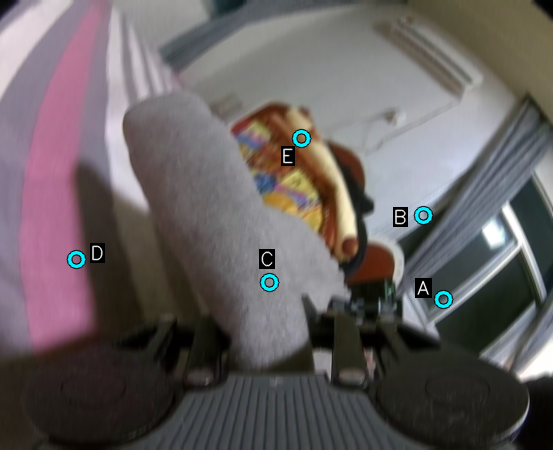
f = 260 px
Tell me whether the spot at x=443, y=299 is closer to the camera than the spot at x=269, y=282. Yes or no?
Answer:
No.
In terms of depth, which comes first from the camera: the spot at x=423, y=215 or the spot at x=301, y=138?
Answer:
The spot at x=301, y=138.
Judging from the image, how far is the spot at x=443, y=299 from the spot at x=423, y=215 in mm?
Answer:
487 mm.
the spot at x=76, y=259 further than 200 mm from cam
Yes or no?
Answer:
No.
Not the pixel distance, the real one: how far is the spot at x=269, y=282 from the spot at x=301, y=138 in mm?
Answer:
857 mm.
